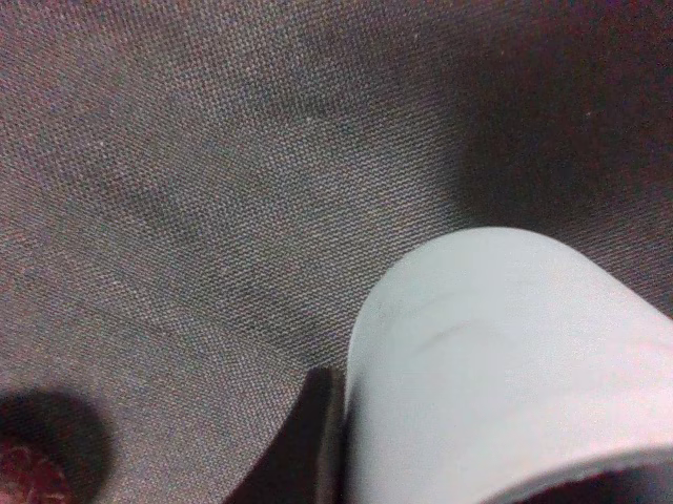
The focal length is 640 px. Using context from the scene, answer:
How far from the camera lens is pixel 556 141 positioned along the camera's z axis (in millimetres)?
234

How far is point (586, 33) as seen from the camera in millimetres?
224

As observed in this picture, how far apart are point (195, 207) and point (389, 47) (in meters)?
0.089

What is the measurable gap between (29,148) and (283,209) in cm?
8.9

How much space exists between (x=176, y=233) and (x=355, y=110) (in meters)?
0.079

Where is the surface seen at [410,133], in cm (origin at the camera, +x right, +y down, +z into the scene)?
(2.7, -4.1, 23.0)

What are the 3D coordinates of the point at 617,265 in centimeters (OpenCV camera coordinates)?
(10.8, 0.6, 24.8)

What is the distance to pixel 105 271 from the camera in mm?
236

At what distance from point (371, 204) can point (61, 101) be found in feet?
0.370

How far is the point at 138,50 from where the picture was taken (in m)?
0.216

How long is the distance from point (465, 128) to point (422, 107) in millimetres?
18

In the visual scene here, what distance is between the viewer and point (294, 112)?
0.737ft

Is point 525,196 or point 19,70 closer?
point 19,70

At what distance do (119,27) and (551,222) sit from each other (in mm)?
167

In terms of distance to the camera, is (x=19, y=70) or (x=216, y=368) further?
(x=216, y=368)

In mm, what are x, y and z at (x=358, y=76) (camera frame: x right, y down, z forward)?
(8, -60, 223)

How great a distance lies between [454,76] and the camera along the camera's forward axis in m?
0.225

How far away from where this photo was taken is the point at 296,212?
235 millimetres

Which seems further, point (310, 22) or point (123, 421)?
point (123, 421)

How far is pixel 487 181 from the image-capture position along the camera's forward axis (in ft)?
0.774

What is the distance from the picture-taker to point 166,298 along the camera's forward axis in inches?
9.46
